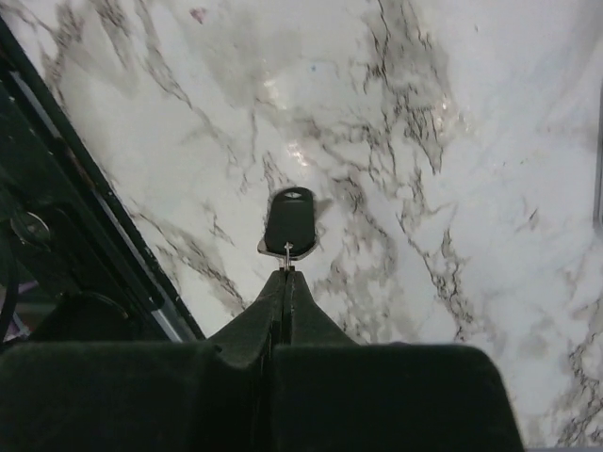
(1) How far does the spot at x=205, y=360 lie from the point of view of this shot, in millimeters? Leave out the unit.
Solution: 37
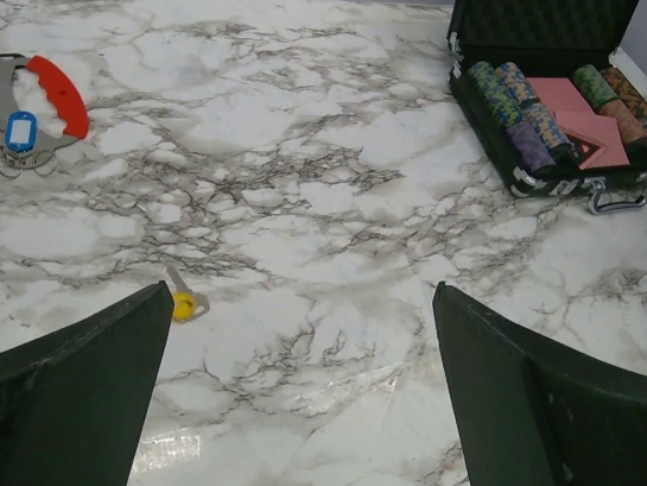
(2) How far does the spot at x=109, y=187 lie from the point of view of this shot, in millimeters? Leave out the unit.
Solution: 422
